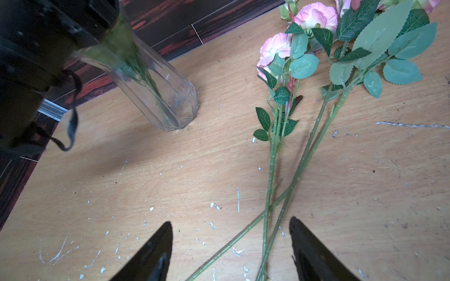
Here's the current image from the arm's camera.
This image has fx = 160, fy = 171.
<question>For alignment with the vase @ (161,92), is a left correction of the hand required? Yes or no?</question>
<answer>Yes.</answer>
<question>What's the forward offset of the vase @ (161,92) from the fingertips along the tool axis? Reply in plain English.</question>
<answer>Looking down the gripper's axis, the fingertips are behind the vase @ (161,92) by 216 mm.</answer>
